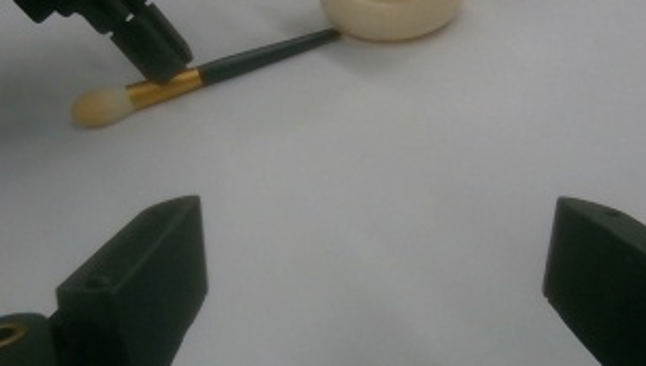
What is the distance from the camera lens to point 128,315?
67 mm

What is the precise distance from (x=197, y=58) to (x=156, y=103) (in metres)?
0.05

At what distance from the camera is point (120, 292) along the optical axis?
0.07 metres

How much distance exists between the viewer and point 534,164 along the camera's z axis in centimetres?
23.0

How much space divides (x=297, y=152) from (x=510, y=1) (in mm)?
213

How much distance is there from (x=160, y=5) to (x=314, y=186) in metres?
0.26

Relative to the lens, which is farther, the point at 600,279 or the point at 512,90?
the point at 512,90

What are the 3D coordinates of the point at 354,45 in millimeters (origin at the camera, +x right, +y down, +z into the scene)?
(22, -95, 321)

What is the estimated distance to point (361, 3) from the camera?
0.30m

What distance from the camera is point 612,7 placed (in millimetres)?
323

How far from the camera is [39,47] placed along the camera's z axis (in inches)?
14.37

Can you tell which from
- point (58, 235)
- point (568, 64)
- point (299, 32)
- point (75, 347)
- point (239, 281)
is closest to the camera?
point (75, 347)

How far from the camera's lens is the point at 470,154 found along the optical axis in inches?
9.41

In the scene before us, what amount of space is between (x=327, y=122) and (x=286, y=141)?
0.088 feet

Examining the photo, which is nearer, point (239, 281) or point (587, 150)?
point (239, 281)

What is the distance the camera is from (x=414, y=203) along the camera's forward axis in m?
0.22

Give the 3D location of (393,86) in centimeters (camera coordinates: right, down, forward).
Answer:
(4.3, -6.0, 28.5)

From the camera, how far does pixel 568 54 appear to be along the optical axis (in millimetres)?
290

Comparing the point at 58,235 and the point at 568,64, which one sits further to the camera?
the point at 568,64

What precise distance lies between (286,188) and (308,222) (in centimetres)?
2.6

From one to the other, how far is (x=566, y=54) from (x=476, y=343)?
209mm

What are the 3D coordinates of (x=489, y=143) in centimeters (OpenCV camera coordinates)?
(8.8, -2.1, 24.3)

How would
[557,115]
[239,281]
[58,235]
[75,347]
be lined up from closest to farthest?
[75,347], [239,281], [58,235], [557,115]
